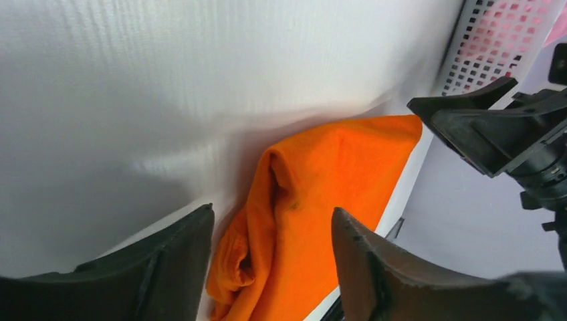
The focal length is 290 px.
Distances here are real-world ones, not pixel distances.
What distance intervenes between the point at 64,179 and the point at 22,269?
0.035 meters

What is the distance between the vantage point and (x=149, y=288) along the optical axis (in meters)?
0.077

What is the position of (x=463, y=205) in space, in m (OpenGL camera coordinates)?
(0.442, -0.107, -0.720)

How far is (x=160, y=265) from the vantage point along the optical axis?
83 millimetres

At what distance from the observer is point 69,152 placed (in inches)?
3.70

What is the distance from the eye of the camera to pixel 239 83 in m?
0.139

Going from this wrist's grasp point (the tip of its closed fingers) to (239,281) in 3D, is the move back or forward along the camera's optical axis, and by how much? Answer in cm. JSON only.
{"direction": "forward", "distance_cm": 2.2}

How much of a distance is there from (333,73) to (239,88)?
0.289 feet

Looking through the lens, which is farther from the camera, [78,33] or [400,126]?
[400,126]

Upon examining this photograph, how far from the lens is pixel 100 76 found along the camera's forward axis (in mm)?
92

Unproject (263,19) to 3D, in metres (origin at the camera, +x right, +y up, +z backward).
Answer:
(-0.011, 0.067, -0.134)

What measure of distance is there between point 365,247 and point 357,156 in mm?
154

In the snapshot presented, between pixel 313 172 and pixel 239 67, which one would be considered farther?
pixel 313 172

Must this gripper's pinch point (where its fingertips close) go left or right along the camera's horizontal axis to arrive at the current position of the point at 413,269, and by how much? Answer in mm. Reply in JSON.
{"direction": "right", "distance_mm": 39}

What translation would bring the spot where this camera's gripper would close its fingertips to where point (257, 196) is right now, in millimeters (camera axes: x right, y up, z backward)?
(-10, 5, -15)

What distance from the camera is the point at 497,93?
32.2 cm

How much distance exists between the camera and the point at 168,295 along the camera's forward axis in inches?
3.53

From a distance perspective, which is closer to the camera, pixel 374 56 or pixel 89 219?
pixel 89 219

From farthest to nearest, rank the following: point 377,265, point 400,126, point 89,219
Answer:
1. point 400,126
2. point 89,219
3. point 377,265

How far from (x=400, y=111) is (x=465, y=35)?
0.156 m

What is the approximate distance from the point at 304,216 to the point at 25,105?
146mm

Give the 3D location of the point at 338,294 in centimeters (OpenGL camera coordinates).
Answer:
(10.3, -26.6, -57.9)

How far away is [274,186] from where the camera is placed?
0.546ft

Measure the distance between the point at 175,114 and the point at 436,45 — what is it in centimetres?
37.6

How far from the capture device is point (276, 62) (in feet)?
0.501

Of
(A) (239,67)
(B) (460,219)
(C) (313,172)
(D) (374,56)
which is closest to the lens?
(A) (239,67)

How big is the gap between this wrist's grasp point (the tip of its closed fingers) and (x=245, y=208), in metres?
0.029
